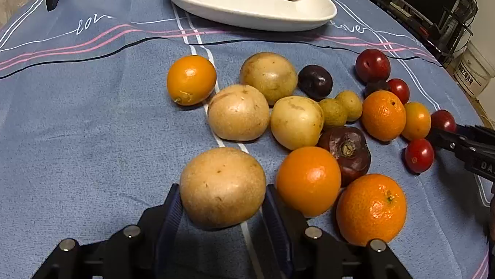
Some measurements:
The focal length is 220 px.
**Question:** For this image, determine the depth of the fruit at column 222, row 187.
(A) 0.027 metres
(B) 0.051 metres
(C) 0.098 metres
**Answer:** C

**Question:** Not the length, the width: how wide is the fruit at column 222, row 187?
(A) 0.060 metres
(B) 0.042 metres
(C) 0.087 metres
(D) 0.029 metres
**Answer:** B

